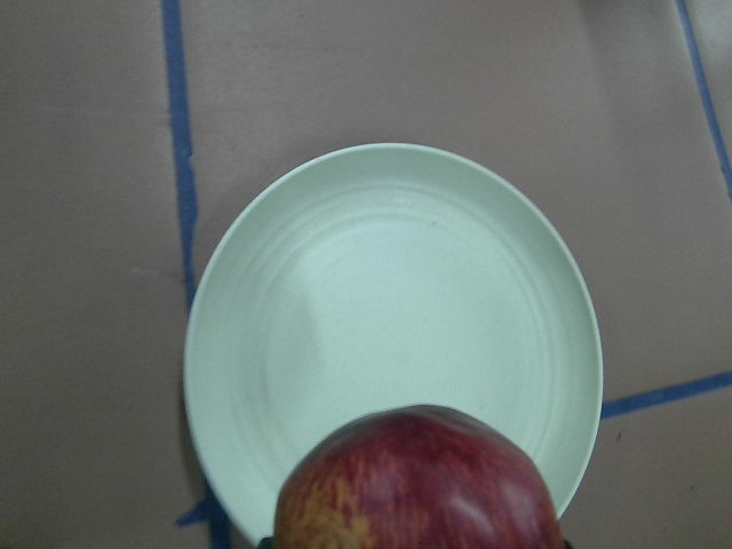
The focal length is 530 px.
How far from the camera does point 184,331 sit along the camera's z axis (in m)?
0.268

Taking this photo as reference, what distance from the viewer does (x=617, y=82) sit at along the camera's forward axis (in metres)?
0.396

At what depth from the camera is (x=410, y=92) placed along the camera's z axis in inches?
13.30

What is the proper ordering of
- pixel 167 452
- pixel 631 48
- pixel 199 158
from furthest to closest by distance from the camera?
pixel 631 48, pixel 199 158, pixel 167 452

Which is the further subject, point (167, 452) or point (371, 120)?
point (371, 120)

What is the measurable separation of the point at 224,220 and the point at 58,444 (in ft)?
0.435

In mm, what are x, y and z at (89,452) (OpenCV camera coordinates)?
(-129, 84, 245)

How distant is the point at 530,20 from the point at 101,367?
1.177 ft

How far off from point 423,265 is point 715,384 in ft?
0.764

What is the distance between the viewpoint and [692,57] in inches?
16.86

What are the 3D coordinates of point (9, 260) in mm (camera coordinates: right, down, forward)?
(-170, -6, 251)

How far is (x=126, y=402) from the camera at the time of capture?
254 mm

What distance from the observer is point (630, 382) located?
0.345 metres

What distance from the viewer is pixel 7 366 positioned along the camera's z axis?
242 mm

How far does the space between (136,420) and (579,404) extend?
23.8 centimetres

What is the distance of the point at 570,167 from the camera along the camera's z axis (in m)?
0.365

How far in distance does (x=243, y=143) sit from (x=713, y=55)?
397 mm

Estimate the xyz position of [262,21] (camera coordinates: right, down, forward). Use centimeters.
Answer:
(-6.3, -15.1, 31.7)

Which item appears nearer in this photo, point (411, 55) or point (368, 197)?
point (368, 197)

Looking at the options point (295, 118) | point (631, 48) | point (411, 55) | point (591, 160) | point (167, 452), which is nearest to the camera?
point (167, 452)

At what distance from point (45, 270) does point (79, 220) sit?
2.9 centimetres

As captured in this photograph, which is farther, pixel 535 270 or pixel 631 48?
pixel 631 48

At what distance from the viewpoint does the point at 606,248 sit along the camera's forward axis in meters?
0.361
